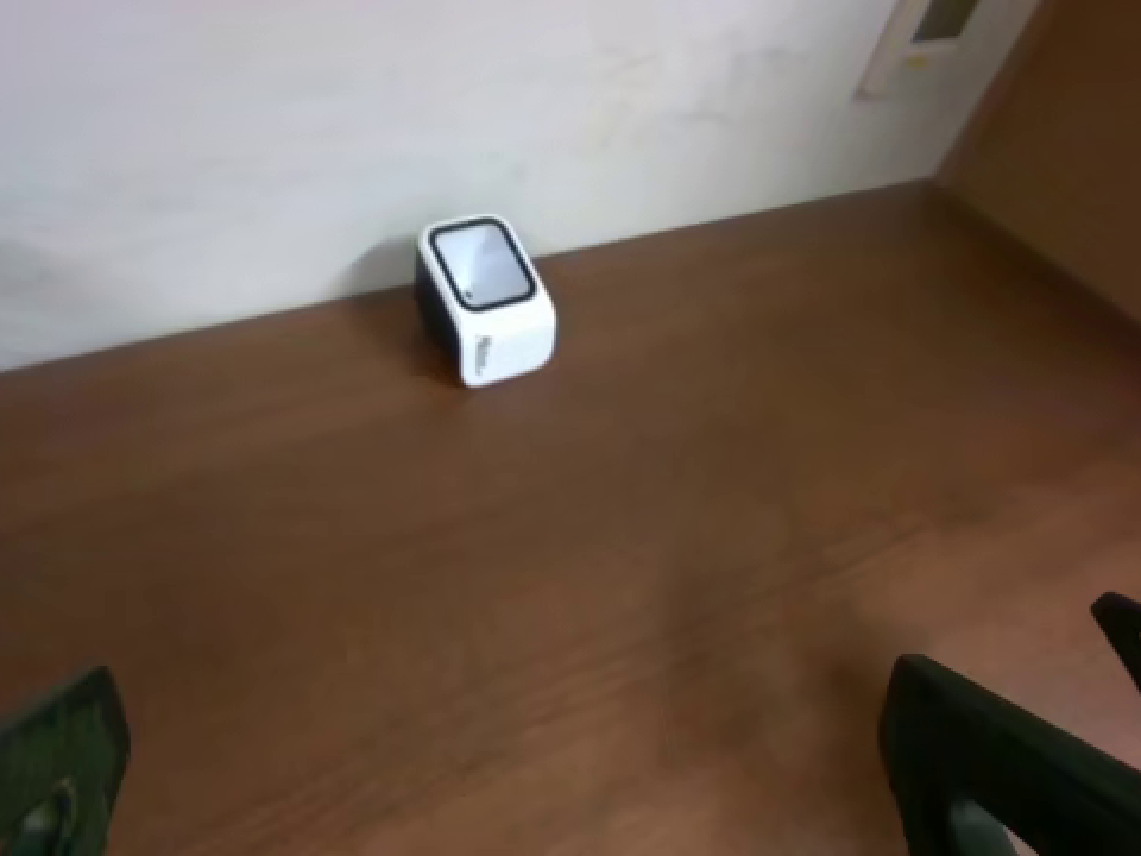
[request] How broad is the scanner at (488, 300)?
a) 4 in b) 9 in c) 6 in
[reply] a
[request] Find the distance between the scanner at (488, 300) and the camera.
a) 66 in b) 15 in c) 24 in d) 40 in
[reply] c
